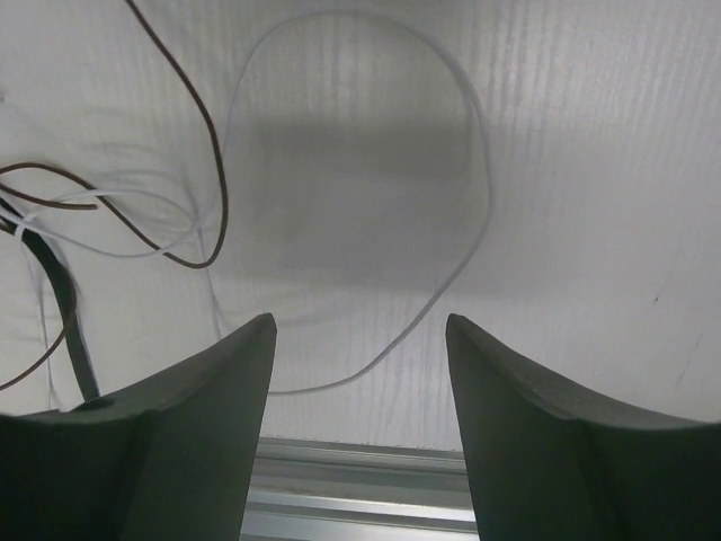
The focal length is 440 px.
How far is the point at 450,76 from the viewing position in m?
0.14

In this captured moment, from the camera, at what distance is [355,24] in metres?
0.14

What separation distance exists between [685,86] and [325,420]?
192 millimetres

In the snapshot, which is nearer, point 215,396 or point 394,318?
point 215,396

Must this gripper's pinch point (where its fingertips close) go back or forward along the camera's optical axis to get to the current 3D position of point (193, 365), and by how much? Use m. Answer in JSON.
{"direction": "back", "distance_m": 0.051}

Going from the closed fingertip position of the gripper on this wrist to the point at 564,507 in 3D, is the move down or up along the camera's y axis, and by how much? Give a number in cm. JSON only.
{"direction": "down", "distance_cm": 1.9}

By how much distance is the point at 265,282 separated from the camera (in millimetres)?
181

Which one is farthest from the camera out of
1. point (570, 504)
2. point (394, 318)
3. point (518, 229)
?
point (394, 318)

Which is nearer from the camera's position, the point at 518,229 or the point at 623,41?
the point at 623,41

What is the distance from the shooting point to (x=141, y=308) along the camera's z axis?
0.19m

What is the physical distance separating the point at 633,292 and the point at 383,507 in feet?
0.54

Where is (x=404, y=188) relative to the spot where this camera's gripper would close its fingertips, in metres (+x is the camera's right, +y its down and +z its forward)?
(0.017, -0.047, 0.010)

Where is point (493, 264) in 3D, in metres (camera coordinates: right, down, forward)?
(0.050, -0.002, 0.169)

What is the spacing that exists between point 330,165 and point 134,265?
95mm

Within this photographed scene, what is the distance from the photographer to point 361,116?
15.1 centimetres

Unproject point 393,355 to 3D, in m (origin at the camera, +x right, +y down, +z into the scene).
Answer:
(0.013, 0.037, 0.191)

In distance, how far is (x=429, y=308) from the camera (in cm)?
17.9

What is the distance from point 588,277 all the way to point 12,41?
0.23 meters

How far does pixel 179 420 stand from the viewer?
0.243 ft

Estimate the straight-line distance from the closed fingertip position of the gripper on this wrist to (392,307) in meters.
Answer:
0.03

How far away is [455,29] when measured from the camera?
0.451 feet

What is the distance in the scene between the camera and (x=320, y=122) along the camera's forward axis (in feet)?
0.50

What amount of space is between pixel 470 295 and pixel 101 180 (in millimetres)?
151

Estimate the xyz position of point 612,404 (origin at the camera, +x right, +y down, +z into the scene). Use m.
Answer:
(0.044, 0.024, 0.077)

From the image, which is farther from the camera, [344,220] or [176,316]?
[176,316]

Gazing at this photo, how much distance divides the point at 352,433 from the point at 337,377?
0.04 meters

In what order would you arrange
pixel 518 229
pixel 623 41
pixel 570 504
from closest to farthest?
pixel 570 504, pixel 623 41, pixel 518 229
